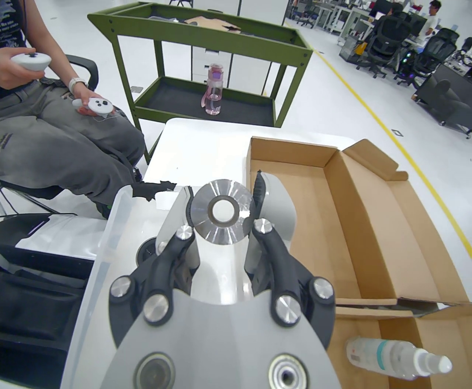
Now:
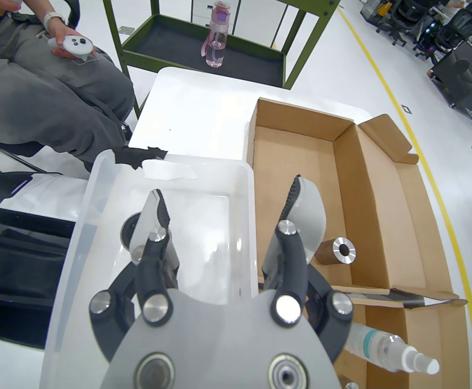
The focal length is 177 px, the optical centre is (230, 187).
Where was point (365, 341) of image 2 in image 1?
[378, 353]
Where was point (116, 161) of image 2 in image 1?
[133, 195]
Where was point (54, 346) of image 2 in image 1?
[72, 364]
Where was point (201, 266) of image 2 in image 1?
[209, 291]
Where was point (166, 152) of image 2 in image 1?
[175, 184]
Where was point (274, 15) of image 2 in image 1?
[262, 69]
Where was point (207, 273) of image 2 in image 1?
[215, 297]
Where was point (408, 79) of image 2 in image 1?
[393, 105]
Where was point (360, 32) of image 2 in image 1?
[342, 72]
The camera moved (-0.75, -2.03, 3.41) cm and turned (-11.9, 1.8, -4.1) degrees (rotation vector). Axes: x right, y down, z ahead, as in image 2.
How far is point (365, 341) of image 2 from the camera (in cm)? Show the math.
In image 1: (378, 353)
Lens distortion: too large to triangulate
Estimated depth ≈ 19.6 cm
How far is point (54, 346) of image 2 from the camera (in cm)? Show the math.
In image 1: (72, 364)
Lens distortion: too large to triangulate
Estimated depth ≈ 14.5 cm
